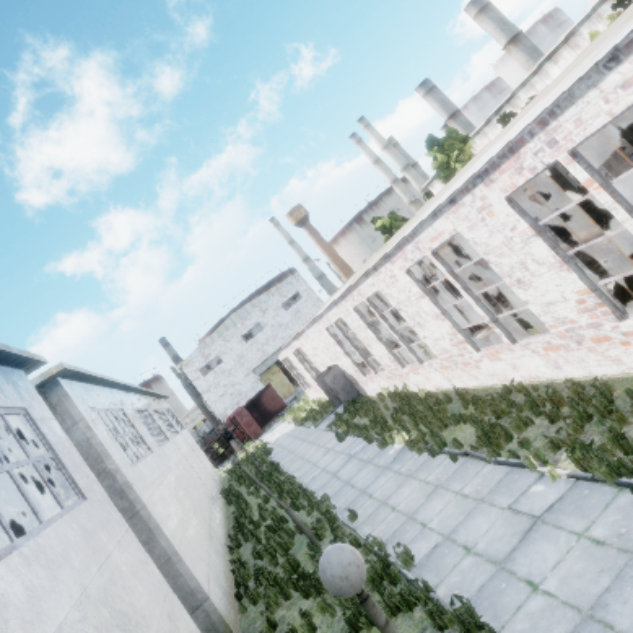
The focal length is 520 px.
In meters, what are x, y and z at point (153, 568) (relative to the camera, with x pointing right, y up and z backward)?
(-3.30, -4.93, -10.82)

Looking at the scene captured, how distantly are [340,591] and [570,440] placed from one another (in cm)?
801

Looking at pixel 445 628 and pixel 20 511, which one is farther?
pixel 20 511

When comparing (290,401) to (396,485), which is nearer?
(396,485)

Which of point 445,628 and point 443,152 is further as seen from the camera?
point 443,152

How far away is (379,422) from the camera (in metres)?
20.9

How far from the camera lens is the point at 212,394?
62.6 meters

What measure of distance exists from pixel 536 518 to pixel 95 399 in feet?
41.8

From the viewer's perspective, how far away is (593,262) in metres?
20.1

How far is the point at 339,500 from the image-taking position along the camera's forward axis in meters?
17.7

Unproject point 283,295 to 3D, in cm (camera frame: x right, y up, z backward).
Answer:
(-442, 298, -6625)

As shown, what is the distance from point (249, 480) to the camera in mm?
31103

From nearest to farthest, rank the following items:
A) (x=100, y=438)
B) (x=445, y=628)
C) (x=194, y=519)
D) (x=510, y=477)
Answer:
(x=445, y=628) → (x=510, y=477) → (x=100, y=438) → (x=194, y=519)

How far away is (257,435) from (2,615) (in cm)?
4579

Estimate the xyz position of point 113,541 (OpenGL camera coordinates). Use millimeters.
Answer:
(-3689, -3952, -9590)

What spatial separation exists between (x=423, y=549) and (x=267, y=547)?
784cm

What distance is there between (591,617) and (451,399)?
36.3ft

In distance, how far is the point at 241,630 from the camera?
47.0ft

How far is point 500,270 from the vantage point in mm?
12461

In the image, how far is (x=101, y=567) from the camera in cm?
834

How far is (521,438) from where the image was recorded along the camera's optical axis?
12.4 metres

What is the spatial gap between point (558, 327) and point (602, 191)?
13.8ft

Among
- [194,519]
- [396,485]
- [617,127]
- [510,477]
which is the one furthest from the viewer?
[617,127]
